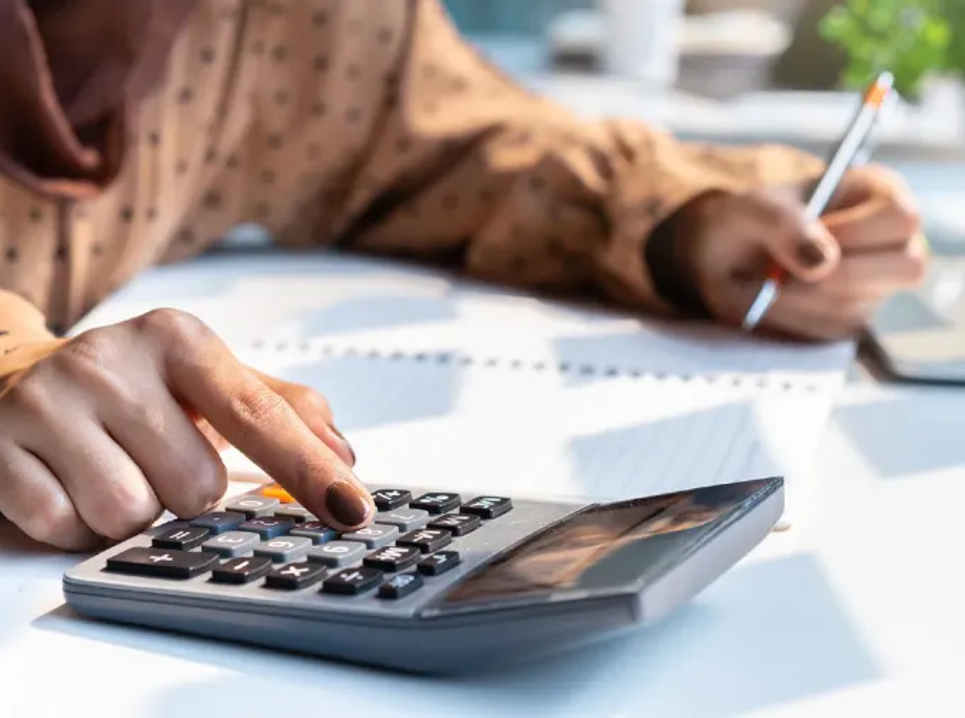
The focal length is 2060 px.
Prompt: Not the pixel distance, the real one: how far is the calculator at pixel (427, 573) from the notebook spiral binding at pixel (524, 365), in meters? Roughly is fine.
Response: 0.24m

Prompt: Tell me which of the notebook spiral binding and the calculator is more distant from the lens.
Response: the notebook spiral binding

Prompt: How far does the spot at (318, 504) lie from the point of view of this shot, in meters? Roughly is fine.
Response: 0.50m

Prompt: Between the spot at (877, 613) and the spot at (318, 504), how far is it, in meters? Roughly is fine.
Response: 0.14m

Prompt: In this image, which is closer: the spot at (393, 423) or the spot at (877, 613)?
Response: the spot at (877, 613)

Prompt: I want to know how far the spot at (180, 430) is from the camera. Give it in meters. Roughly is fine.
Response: 0.51m

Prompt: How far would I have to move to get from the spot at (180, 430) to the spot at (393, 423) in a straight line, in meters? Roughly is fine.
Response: 0.12m

